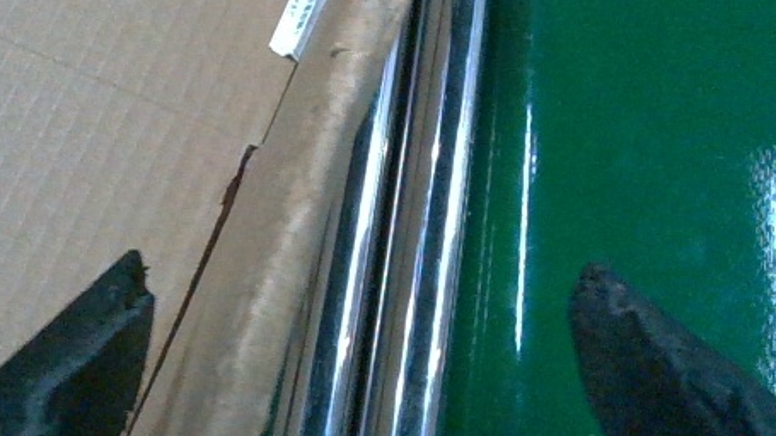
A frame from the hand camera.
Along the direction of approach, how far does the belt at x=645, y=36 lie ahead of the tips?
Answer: 23.6 cm
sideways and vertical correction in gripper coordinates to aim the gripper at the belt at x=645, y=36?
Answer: right by 15.9 cm and down by 6.2 cm
